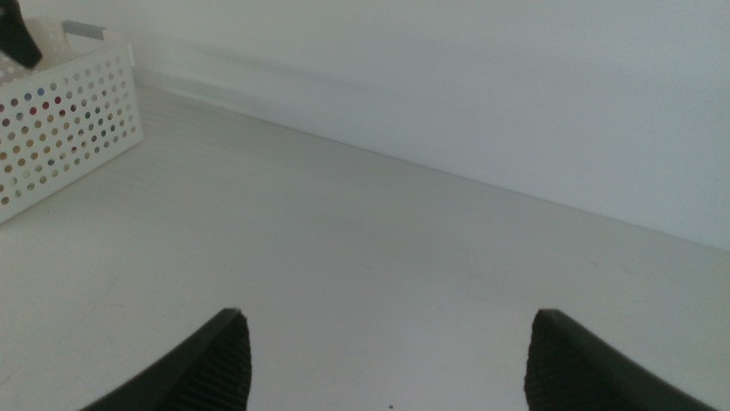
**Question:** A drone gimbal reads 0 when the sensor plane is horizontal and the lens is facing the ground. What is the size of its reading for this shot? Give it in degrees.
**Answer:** around 53 deg

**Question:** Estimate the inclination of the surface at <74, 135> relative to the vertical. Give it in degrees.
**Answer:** around 4 deg

